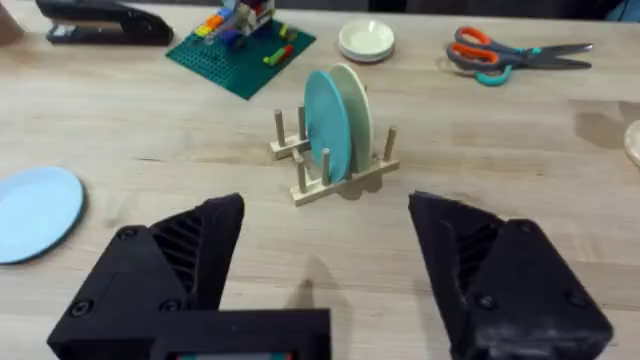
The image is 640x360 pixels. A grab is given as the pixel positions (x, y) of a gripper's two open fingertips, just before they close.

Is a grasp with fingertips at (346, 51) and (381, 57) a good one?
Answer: No

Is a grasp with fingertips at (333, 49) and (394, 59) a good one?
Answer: Yes

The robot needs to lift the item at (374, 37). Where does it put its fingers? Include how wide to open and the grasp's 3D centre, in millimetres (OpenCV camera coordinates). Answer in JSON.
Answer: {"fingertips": [[335, 43], [395, 48]], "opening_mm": 90, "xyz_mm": [61, -192, 544]}

